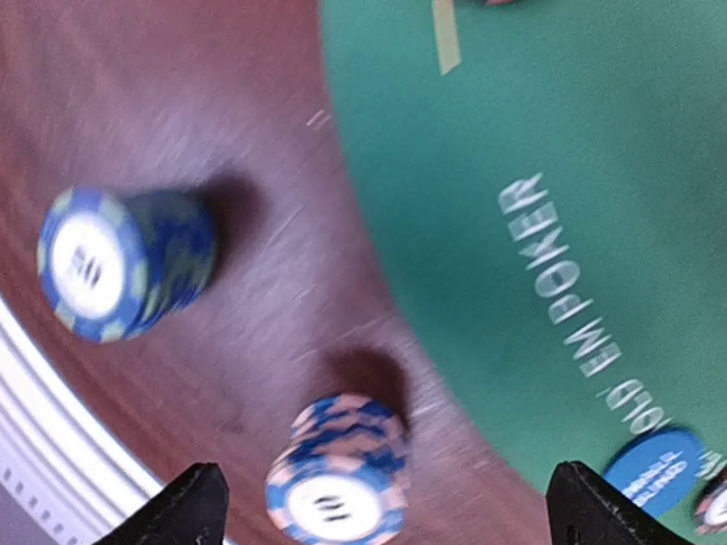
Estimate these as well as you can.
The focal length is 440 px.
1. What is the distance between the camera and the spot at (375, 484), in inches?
about 4.5 inches
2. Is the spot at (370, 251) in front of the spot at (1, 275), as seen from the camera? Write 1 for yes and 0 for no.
1
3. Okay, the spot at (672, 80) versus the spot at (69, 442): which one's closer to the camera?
the spot at (672, 80)
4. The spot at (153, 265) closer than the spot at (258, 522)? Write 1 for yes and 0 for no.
1
